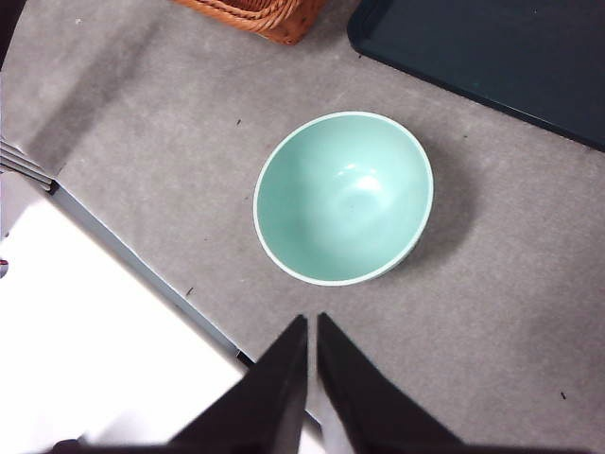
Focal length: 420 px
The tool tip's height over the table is 7 in.
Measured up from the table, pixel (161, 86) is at 0 in.
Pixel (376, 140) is 1 in above the table.
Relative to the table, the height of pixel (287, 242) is 1 in.
